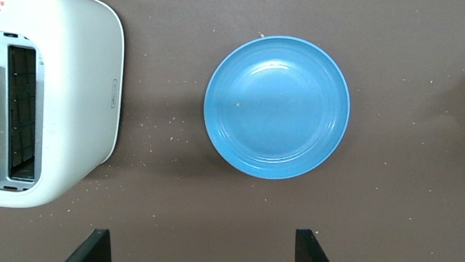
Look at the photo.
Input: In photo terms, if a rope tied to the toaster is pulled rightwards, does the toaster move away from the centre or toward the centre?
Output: toward the centre
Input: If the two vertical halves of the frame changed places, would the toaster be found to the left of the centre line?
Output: no
